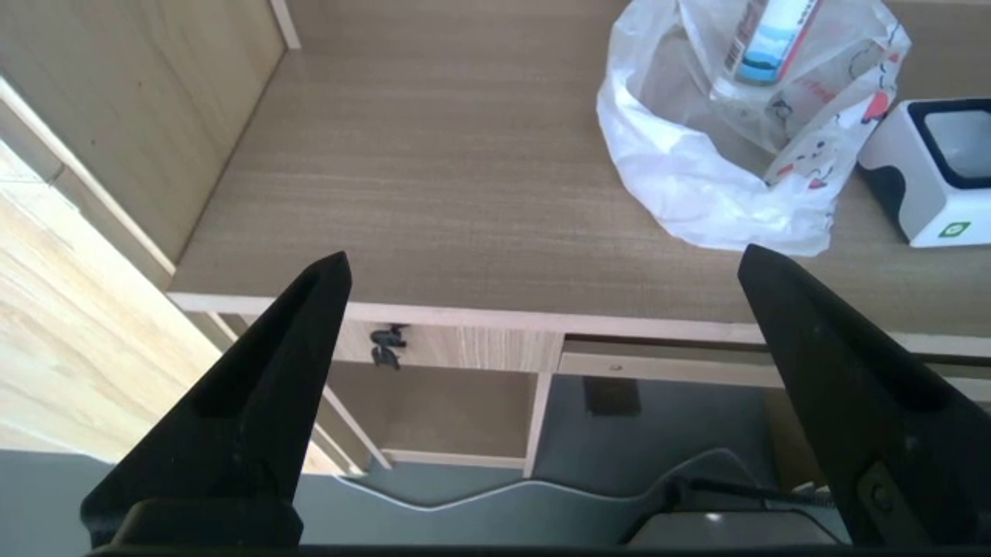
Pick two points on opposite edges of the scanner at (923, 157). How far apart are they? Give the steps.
Real size ~ 12.4 cm
Opposite edges: (923, 99), (923, 248)
Apparent size = 248 - 99 = 149 px
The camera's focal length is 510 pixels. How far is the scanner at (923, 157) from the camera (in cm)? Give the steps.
Distance = focal length * real size / apparent size = 510 * 12.4 / 149 = 42.4 cm
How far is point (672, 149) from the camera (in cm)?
39.1
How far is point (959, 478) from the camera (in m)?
0.07
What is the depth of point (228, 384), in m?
0.09
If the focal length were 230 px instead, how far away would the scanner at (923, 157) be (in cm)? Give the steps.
Distance = focal length * real size / apparent size = 230 * 12.4 / 149 = 19.1 cm
